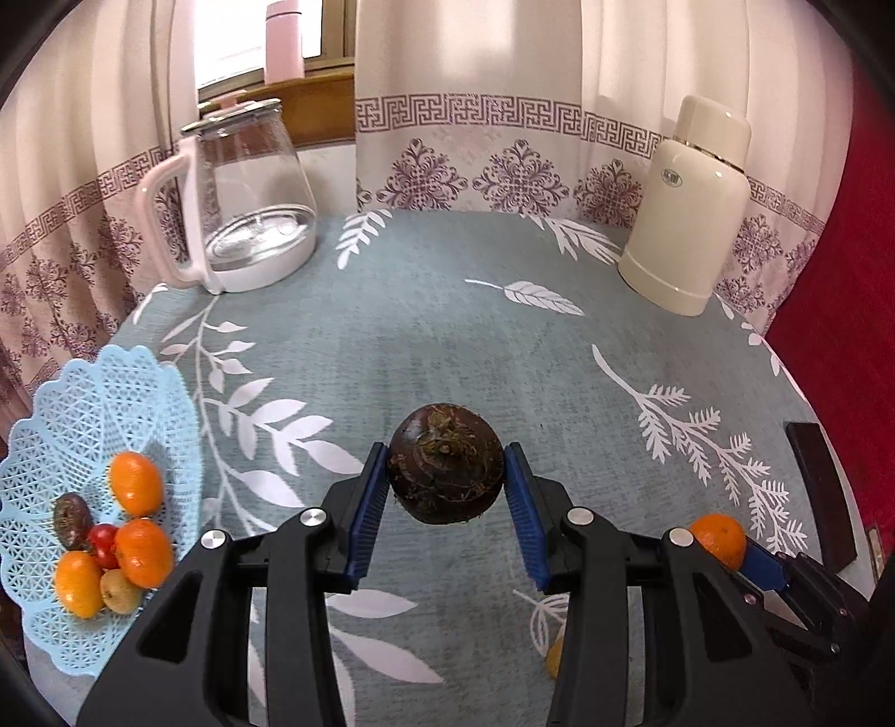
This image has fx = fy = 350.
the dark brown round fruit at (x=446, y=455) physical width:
4 cm
